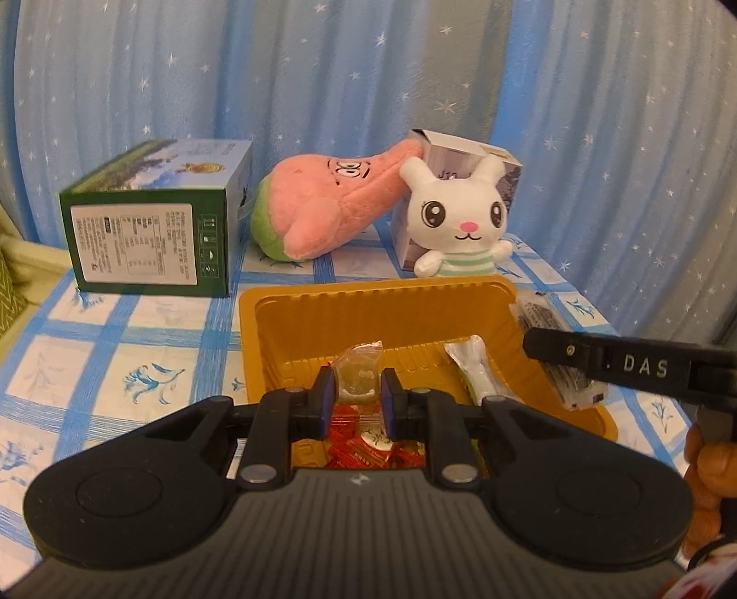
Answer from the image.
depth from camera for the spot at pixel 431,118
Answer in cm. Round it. 52 centimeters.
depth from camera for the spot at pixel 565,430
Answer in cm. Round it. 7 centimeters.
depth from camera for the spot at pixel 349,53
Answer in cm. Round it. 53 centimeters.
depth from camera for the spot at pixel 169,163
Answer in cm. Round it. 35 centimeters.
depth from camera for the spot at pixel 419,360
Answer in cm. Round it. 32 centimeters.
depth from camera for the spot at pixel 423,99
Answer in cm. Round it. 51 centimeters.
